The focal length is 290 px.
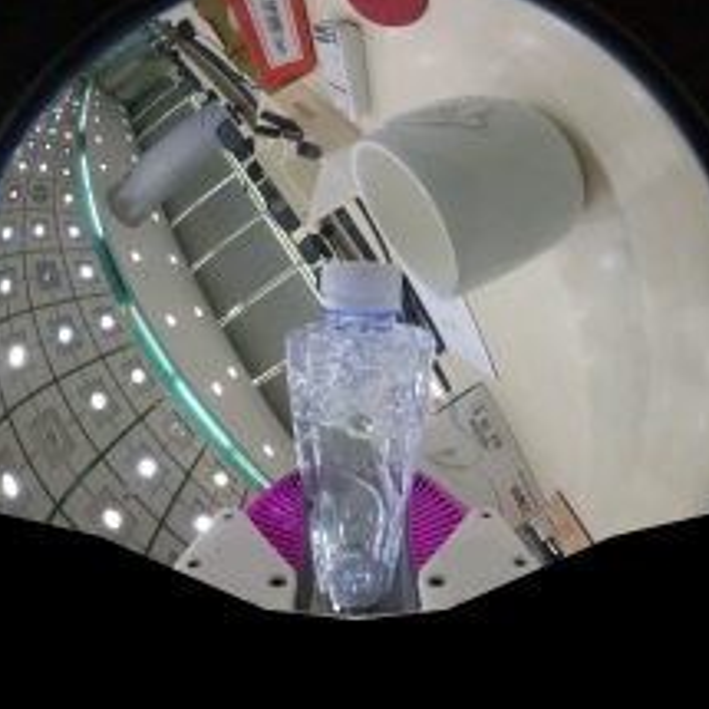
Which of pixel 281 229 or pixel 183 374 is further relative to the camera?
pixel 281 229

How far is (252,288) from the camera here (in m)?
5.165

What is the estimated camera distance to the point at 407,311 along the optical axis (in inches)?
23.45

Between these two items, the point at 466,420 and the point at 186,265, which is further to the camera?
the point at 186,265

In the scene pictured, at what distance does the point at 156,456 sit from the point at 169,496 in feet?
1.302

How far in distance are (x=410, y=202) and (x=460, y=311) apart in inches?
11.48

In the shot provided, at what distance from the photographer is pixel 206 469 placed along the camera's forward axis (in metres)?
2.661

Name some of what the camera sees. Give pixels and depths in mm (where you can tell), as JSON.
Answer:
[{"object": "white cup", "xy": [483, 173], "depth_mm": 76}, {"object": "clear plastic water bottle", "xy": [357, 420]}, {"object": "cream tabletop", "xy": [615, 354]}]

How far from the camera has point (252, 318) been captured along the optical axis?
5217mm

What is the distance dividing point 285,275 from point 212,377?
235.3 centimetres

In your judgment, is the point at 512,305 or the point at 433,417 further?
the point at 433,417

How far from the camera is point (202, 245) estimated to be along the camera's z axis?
504.4cm

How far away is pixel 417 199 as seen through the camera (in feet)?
0.432

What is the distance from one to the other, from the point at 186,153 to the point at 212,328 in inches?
124.69

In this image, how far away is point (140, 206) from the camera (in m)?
3.036

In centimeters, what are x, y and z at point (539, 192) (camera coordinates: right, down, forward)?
(7.0, -6.2, 7.9)

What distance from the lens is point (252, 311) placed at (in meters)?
5.208

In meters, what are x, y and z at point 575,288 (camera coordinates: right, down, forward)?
(0.150, -0.046, 0.148)
